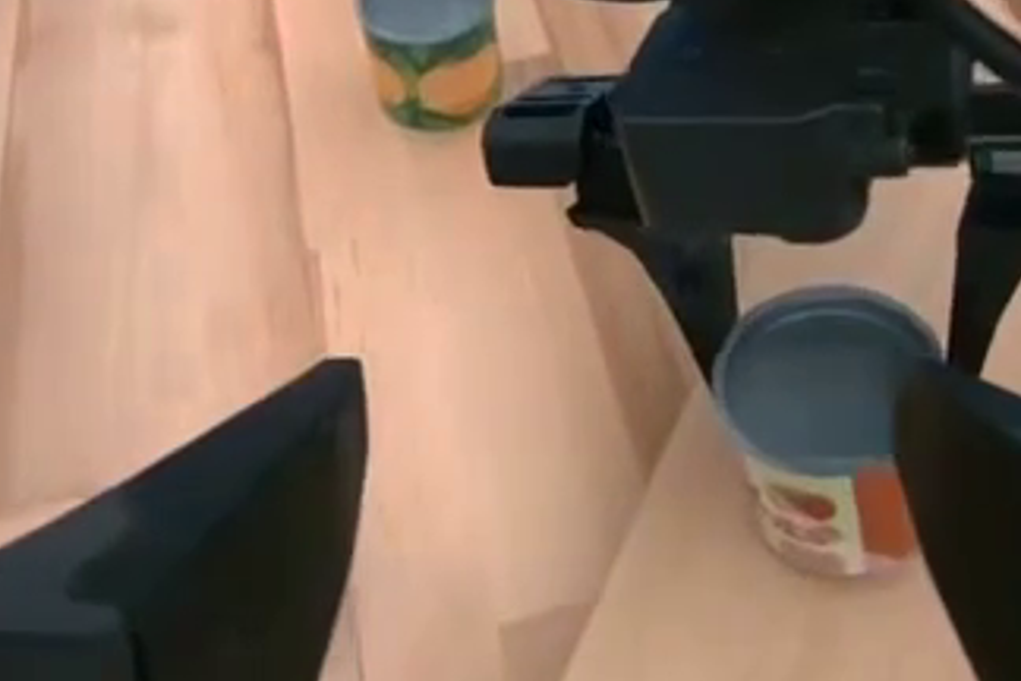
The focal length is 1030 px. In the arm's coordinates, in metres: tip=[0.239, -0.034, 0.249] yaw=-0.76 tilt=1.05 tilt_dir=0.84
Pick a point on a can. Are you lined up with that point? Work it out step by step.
Can: at (827, 430)
Spot straight below the gripper: below the picture
Error right in the picture ≈ 0.060 m
Error up in the picture ≈ 0.085 m
Picture right, in the arm's axes = (cos(yaw), sin(yaw)) = (cos(-0.76), sin(-0.76)) = (0.725, -0.689)
Picture up, in the arm's axes = (-sin(yaw), cos(yaw)) = (0.689, 0.725)
Move = error right * picture right + error up * picture up = 0.060 * (0.725, -0.689) + 0.085 * (0.689, 0.725) = (0.102, 0.020) m
Goal = tip + move = (0.239, -0.034) + (0.102, 0.020) = (0.341, -0.014) m
Length of the move = sqrt(0.102^2 + 0.020^2) = 0.104 m
Lined up (within 0.02 m)? 0.104 >= 0.02, so no
